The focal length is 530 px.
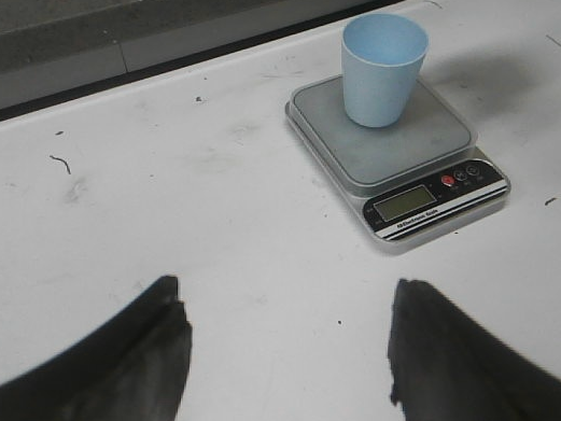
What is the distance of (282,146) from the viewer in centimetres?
53.7

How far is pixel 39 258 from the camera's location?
0.457 metres

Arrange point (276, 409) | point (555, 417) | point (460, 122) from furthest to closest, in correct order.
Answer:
point (460, 122), point (276, 409), point (555, 417)

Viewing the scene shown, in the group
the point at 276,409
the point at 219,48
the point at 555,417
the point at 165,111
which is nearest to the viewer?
the point at 555,417

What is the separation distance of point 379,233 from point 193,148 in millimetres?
212

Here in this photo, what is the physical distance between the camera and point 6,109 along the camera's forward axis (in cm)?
56.5

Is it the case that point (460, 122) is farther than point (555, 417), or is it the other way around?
point (460, 122)

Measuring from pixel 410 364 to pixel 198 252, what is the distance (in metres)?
0.367

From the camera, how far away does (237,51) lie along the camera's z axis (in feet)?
2.082

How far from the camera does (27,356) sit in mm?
405

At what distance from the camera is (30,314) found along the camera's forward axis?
1.396 ft

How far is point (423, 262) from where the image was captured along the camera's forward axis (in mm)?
450

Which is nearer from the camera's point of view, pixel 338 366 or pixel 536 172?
pixel 338 366

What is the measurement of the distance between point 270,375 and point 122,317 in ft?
1.032

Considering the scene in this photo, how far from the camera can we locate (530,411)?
0.069 metres

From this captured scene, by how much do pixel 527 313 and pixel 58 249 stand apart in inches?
15.41

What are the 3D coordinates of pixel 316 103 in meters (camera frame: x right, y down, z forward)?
(0.035, -0.106, 0.520)

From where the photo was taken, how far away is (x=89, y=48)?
54.7cm

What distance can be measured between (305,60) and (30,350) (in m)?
0.415

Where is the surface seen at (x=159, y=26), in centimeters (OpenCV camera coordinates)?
(-12.8, -19.6, 56.2)

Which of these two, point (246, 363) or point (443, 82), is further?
point (443, 82)

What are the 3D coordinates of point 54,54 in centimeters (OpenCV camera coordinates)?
(-22.6, -15.6, 53.4)

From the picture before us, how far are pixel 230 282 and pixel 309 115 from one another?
180 millimetres
